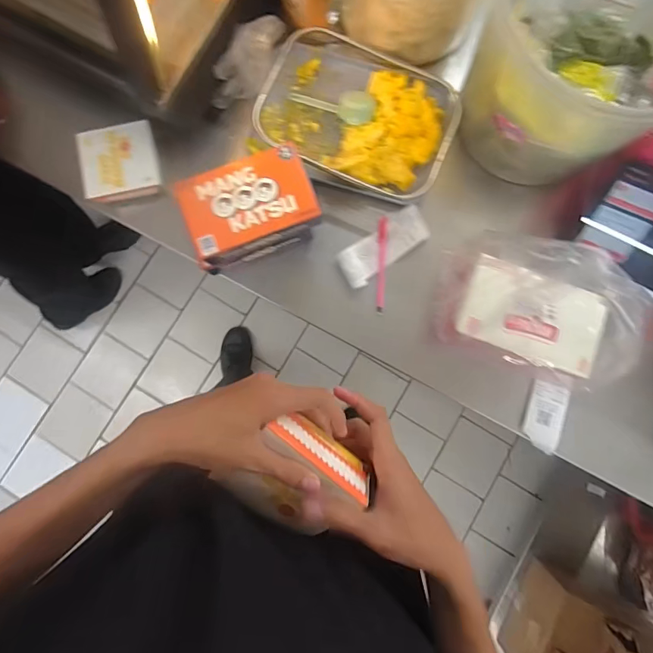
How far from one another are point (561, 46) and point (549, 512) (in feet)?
4.159

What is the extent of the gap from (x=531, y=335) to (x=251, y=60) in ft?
1.834

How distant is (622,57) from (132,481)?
0.765 m

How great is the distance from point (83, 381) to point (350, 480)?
4.319ft

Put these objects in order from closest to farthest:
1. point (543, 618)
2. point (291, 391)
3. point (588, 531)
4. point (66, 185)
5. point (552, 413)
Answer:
1. point (291, 391)
2. point (552, 413)
3. point (66, 185)
4. point (543, 618)
5. point (588, 531)

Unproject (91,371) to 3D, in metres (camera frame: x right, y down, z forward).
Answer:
(-0.764, 0.137, 1.420)

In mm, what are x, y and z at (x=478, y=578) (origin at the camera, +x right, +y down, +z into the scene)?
(440, 717, 1284)

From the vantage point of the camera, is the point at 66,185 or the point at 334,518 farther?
the point at 66,185

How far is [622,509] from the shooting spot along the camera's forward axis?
116.3 centimetres

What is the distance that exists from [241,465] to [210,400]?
0.056 meters

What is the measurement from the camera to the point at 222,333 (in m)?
1.438

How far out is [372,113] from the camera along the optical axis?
63.6 cm

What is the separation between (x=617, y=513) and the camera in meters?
1.174

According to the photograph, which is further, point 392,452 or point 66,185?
point 66,185

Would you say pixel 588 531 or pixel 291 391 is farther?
pixel 588 531

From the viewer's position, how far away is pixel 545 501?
132.9 cm

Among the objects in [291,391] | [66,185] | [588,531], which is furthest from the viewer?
[588,531]

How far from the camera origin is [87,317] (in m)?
1.417

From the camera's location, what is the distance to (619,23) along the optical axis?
1.772ft

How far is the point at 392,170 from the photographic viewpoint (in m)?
0.640

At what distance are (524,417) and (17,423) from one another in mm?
1593

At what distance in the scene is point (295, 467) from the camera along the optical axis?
35.9 centimetres

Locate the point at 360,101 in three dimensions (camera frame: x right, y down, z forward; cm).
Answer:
(5.2, -35.1, 62.9)
